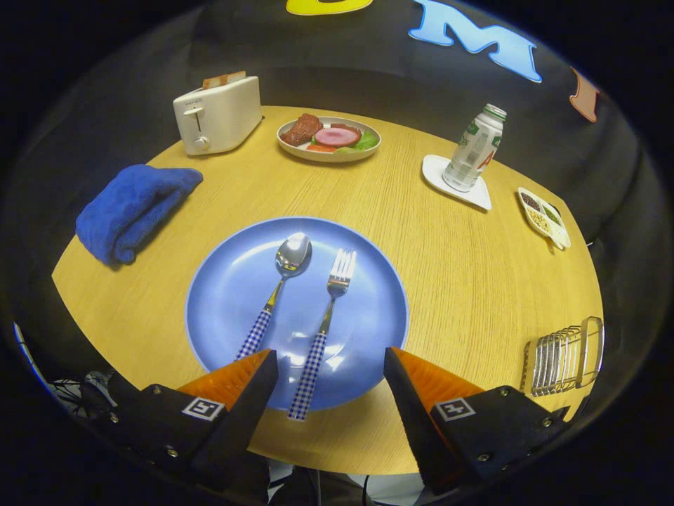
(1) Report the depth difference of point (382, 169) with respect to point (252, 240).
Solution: ~5.1 inches.
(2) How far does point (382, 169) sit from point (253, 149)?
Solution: ~9.7 inches.
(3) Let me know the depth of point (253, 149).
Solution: ~14.6 inches.
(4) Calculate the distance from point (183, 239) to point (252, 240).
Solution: ~4.3 inches.
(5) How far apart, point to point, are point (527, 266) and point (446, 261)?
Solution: ~7.2 inches.
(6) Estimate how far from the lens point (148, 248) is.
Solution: ~9.1 inches.
